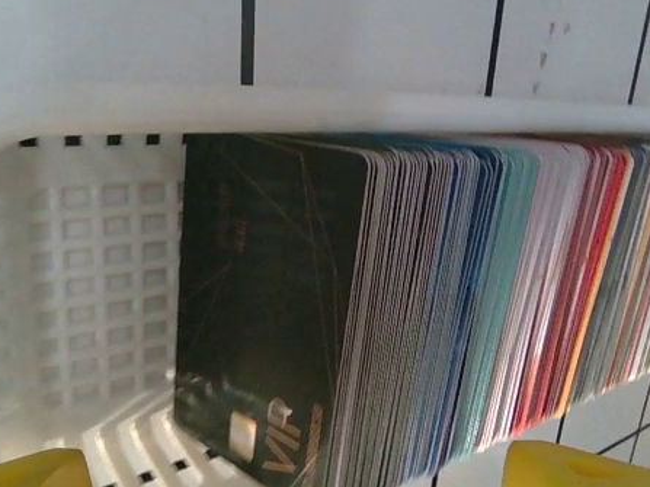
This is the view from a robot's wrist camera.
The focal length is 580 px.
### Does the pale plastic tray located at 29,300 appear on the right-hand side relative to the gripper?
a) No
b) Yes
a)

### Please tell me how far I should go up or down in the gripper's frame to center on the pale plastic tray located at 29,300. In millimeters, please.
Up by 3 millimeters

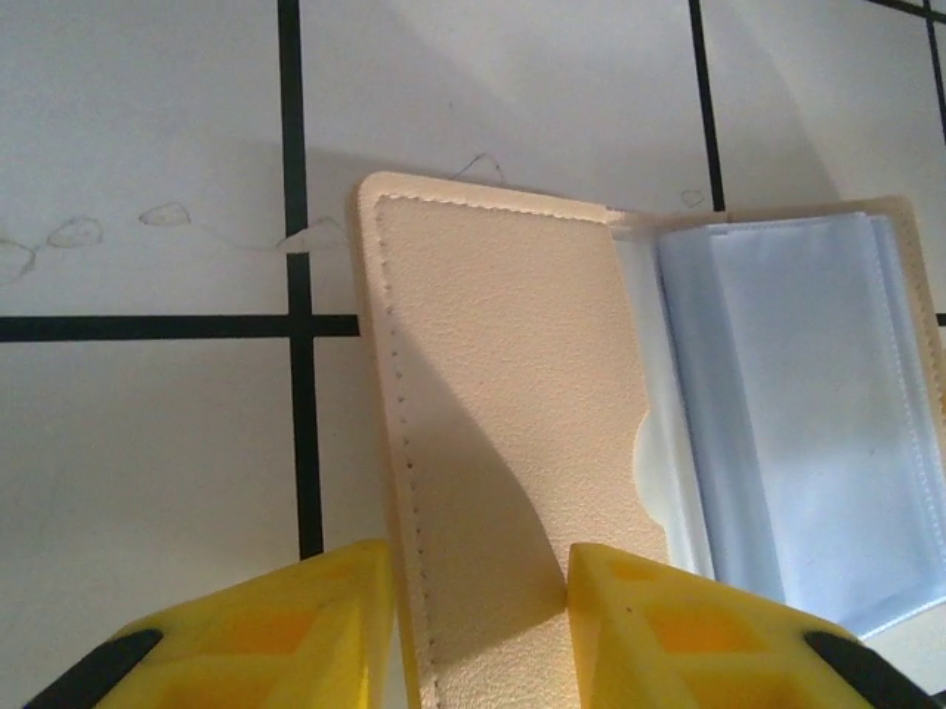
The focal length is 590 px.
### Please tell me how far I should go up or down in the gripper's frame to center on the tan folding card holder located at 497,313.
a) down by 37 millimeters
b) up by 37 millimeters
b)

